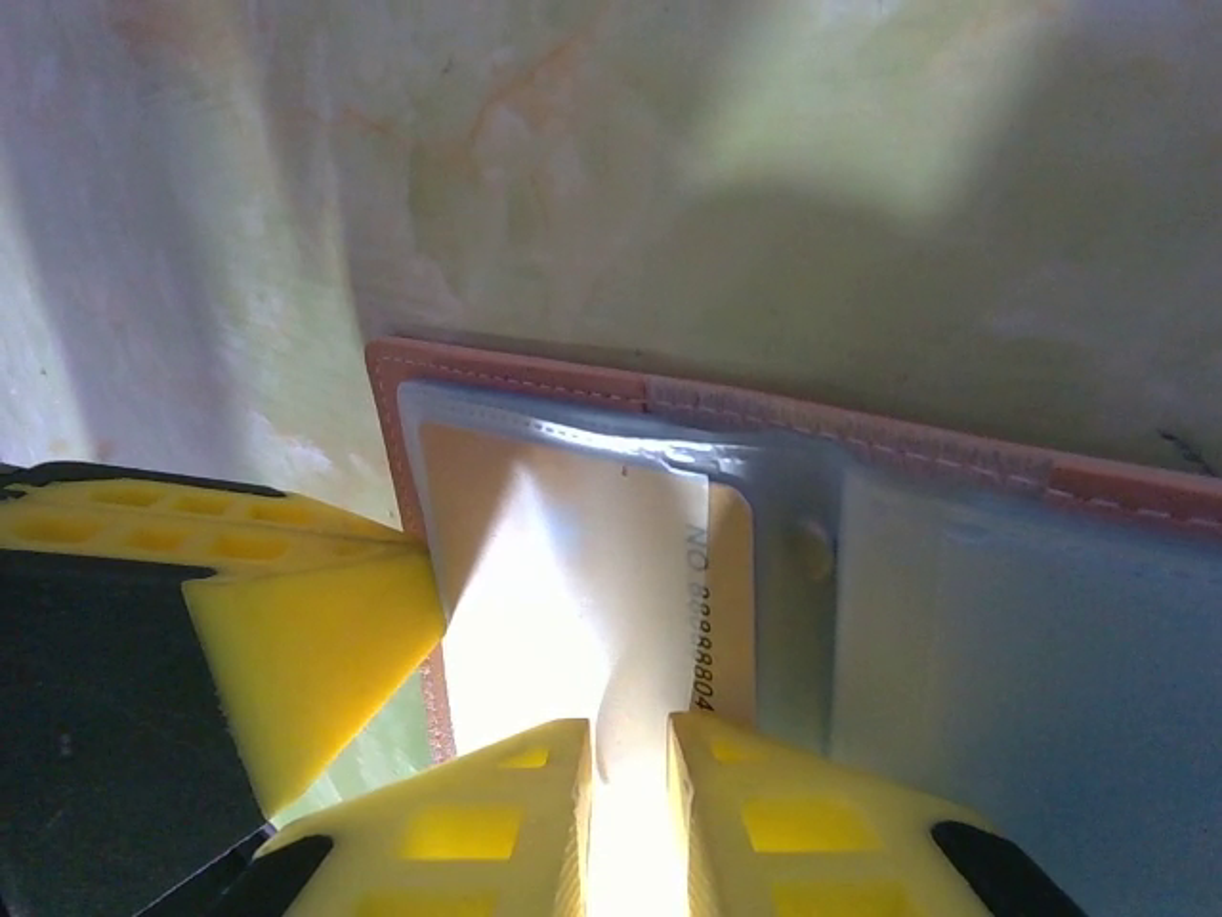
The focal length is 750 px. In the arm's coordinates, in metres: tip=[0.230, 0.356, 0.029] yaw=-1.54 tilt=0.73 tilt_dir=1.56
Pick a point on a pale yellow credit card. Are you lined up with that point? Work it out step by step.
Pale yellow credit card: pixel (575, 574)
Where the gripper would land if lowered vertically: (674, 712)
Offset right in the image ≈ -0.016 m
Offset up in the image ≈ 0.017 m
Image right, in the arm's axes = (cos(yaw), sin(yaw)) = (cos(-1.54), sin(-1.54)) = (0.031, -1.000)
Image up, in the arm's axes = (-sin(yaw), cos(yaw)) = (1.000, 0.031)
Move = offset right × image right + offset up × image up = -0.016 × (0.031, -1.000) + 0.017 × (1.000, 0.031) = (0.017, 0.017) m
Target = tip + move = (0.230, 0.356) + (0.017, 0.017) = (0.247, 0.373) m
Distance to move = √(0.017² + 0.017²) = 0.024 m
Lined up (within 0.02 m)? 0.024 ≥ 0.02, so no
